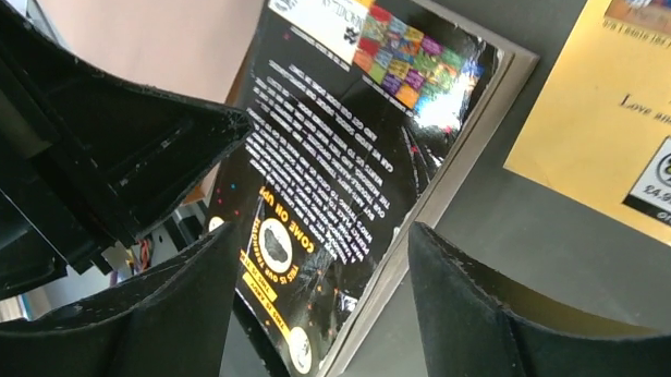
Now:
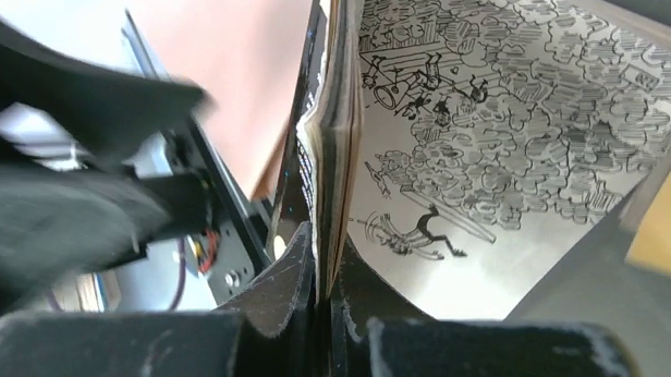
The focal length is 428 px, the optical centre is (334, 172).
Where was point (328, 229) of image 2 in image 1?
moved
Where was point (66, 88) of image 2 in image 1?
out of view
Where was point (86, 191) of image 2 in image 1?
out of view
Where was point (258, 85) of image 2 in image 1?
[183, 74]
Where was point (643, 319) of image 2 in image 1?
hidden
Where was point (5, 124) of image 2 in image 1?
out of view
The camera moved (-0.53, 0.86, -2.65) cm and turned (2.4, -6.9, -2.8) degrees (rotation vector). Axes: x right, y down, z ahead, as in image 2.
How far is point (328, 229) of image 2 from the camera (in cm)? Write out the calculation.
Same point in image 1: it moved, so can't triangulate
Estimated depth ≈ 9.3 cm
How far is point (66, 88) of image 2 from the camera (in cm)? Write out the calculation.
Same point in image 1: out of view, so can't triangulate
Estimated depth ≈ 20.8 cm
